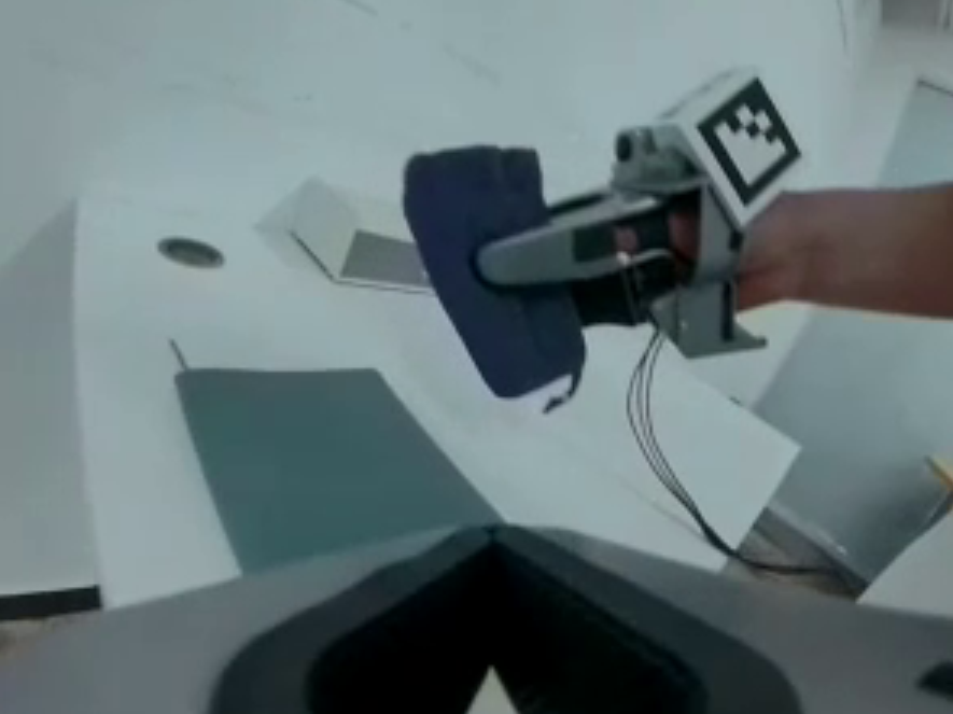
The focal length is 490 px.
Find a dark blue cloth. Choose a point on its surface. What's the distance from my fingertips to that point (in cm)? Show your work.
Where the fingertips would meet: pixel (519, 515), depth ≈ 11.0 cm
Dark blue cloth: pixel (463, 195), depth ≈ 25.5 cm
Forward = object depth − fingertip depth = 25.5 − 11.0 = 14.5 cm
Right of the fingertips ≈ -2.0 cm
Down from the fingertips ≈ -10.5 cm
Total distance = √(forward² + right² + down²) = √(14.5² + (-2.0)² + (-10.5)²) = 18.0 cm
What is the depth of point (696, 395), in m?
0.774
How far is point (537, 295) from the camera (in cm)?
26.6
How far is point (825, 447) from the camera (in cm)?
249.7
